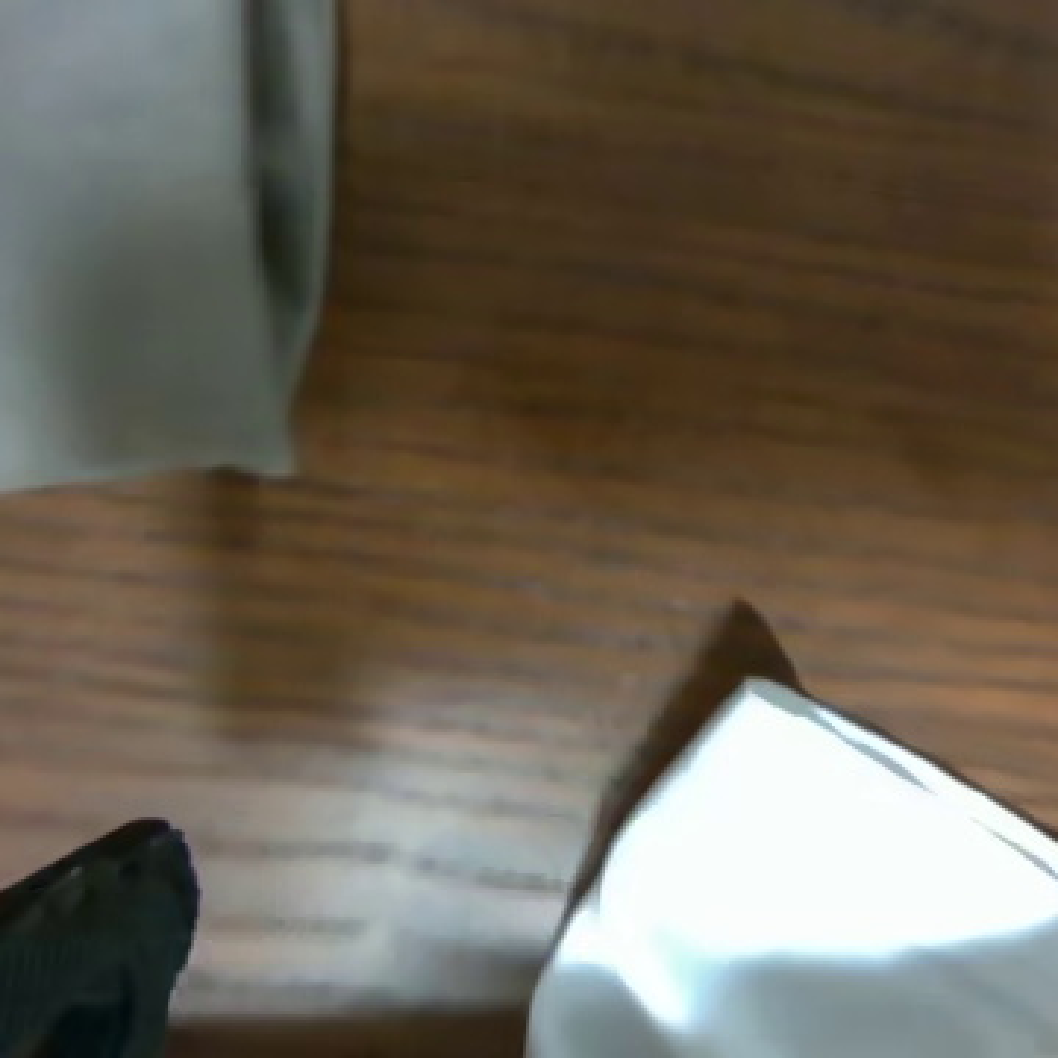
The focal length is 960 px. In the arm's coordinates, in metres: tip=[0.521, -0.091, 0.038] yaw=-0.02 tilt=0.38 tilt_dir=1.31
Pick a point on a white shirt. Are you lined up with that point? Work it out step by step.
White shirt: at (827, 886)
Going straight down, the gripper lands at: (606, 741)
Error right in the image ≈ 0.032 m
Error up in the image ≈ -0.021 m
Image right, in the arm's axes = (cos(yaw), sin(yaw)) = (cos(-0.02), sin(-0.02)) = (1.000, -0.020)
Image up, in the arm's axes = (-sin(yaw), cos(yaw)) = (0.020, 1.000)
Move = error right × image right + error up × image up = 0.032 × (1.000, -0.020) + (-0.021) × (0.020, 1.000) = (0.032, -0.022) m
New position = tip + move = (0.521, -0.091) + (0.032, -0.022) = (0.553, -0.113) m
Length of the move = √(0.032² + (-0.022)²) = 0.039 m
Lined up (within 0.02 m)? 0.039 ≥ 0.02, so no
